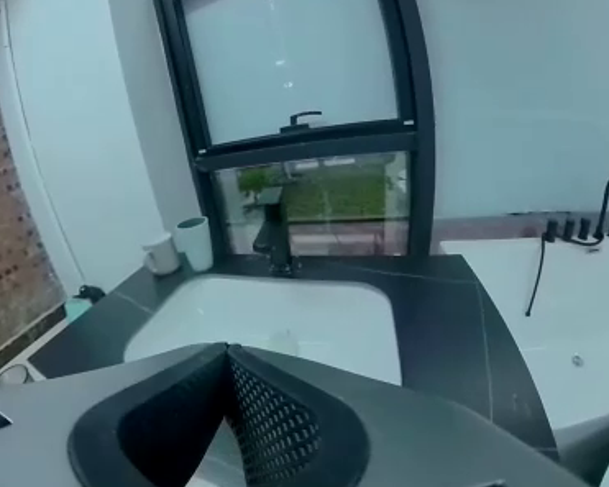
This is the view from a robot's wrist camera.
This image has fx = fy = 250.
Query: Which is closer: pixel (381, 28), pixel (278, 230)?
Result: Out of pixel (381, 28) and pixel (278, 230), closest to the camera is pixel (278, 230).
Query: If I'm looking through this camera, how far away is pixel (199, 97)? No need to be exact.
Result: Pixel (199, 97) lies at roughly 1.3 metres from the camera.
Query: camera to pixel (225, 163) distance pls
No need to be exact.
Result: From where the picture was taken, pixel (225, 163) is about 1.4 metres away.
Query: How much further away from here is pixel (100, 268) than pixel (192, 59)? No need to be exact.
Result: The extra depth of pixel (100, 268) over pixel (192, 59) is 0.3 metres.
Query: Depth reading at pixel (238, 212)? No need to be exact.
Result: The z-distance from the camera to pixel (238, 212) is 1.7 metres.
